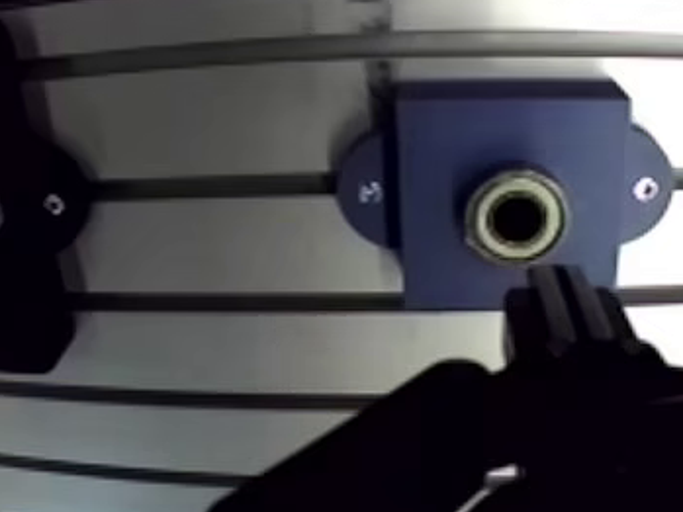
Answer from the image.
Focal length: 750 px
The 3D distance between the blue housing at (509, 196) and point (227, 327) comes to 13 centimetres.
When point (503, 485) and the blue housing at (509, 196) are compared by distance to the camera, the closer is point (503, 485).
The direct distance between point (503, 485) and point (674, 63) works out to 19 centimetres.
The Euclidean distance from point (662, 98) to point (638, 346) measures 14 centimetres.
Ranking point (662, 98) and point (638, 346) by depth, the farther comes out as point (662, 98).
The photo places point (674, 63) at a depth of 23 centimetres.
